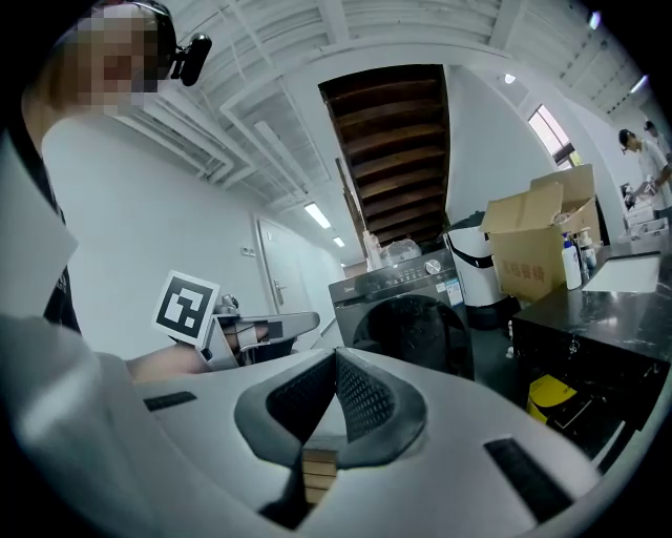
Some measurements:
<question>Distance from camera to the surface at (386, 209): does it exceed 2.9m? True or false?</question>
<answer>False.</answer>
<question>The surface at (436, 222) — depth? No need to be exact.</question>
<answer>226cm, roughly.</answer>
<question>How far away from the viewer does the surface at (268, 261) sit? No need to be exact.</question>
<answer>Estimated at 196cm.</answer>
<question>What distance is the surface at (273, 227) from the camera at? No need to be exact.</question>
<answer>The surface at (273, 227) sits about 231cm away.</answer>
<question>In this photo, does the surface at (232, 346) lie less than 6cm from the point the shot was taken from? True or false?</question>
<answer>False.</answer>
